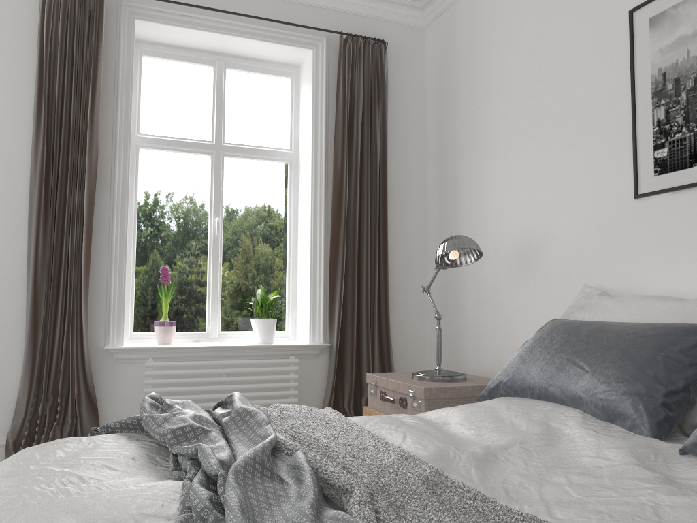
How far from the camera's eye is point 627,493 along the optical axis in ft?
3.87

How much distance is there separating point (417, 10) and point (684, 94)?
7.77ft

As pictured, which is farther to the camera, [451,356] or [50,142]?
[451,356]

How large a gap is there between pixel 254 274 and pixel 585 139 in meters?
2.26

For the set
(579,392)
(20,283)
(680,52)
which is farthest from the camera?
(20,283)

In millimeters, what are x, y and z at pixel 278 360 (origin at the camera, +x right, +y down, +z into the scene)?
(-423, 595, 3626)

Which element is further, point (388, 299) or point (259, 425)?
point (388, 299)

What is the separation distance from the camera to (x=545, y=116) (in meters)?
3.07

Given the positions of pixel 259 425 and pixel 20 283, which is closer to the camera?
pixel 259 425

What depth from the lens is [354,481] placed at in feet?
3.62

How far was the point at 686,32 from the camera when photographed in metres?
2.31

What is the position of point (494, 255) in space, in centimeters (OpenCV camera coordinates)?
(83, -4, 343)

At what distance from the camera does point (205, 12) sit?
3722mm

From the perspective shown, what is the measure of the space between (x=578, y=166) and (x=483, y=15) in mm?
1323

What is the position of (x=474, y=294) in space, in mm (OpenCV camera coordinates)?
(751, 197, 3608)

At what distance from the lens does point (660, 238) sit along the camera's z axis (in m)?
2.40

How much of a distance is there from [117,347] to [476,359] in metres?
2.04

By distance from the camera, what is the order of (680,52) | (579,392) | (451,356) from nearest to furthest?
(579,392)
(680,52)
(451,356)

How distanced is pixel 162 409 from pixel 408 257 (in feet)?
8.42

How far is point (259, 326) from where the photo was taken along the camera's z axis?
379 cm

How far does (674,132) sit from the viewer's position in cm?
235

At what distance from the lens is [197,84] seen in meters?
4.03

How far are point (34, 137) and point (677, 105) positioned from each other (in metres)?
3.12
